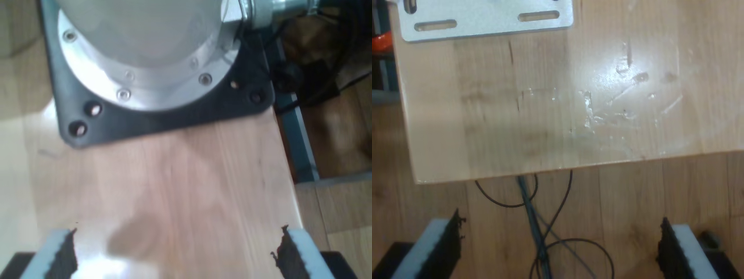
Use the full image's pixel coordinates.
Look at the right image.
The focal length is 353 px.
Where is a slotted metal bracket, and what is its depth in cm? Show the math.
Pixel: (486, 21)
Edges: (399, 21), (573, 21)
Size in the image = 573 − 399 = 174 px
Real size ≈ 12.8 cm
Depth = focal length × real size / size in the image = 353 × 12.8 / 174 = 26.0 cm
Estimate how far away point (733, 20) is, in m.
0.28
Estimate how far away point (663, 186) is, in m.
1.00
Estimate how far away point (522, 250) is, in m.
1.00
